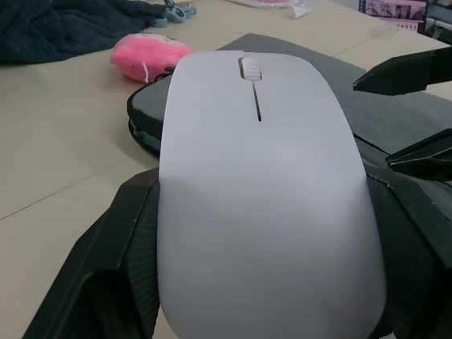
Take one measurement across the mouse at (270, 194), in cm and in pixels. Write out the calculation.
Physical span ≈ 5.1 cm
Edges: (160, 194), (369, 194)
Span in the image = 369 − 160 = 209 px
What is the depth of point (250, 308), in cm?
6.8
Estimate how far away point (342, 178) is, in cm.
7.9
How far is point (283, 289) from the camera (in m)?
0.069
